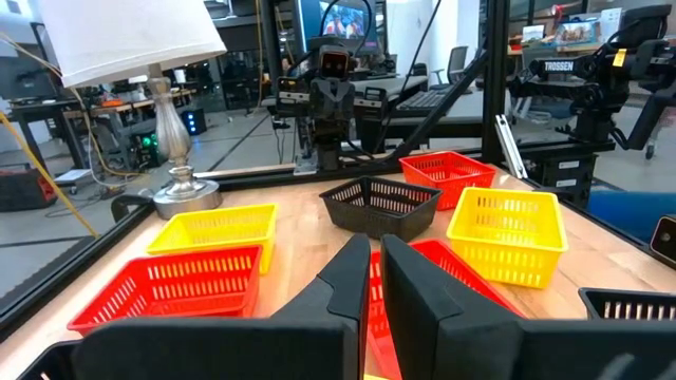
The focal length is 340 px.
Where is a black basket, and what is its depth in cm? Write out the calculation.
Location: (370, 216)
Edge pixels: (320, 197), (432, 219)
Span in the image = sqrt((432 - 320)**2 + (219 - 197)**2) = 114 px
Physical span ~ 16.6 cm
Distance from the camera = focal length * physical span / span in the image = 340 * 16.6 / 114 = 49.5 cm
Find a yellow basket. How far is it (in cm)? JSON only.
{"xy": [505, 232], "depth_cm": 45.9}
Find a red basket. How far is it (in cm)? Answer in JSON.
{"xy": [193, 284], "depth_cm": 38.4}
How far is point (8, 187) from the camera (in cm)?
341.0
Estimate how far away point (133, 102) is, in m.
4.258
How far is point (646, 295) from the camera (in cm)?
25.8
